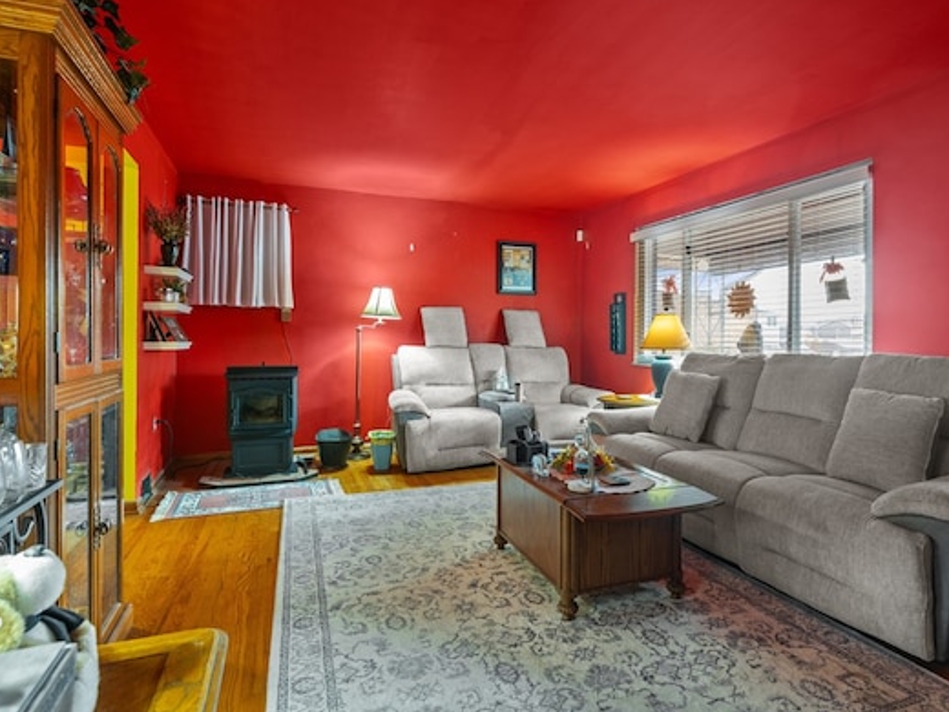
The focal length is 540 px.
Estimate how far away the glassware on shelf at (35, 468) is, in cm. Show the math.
Edge pixels: (36, 442), (37, 488)
Real size ≈ 10.4 cm
Size in pixels = √((37 - 36)² + (488 - 442)²) = 46 px
Depth = focal length · real size / size in pixels = 540 · 10.4 / 46 = 122.1 cm
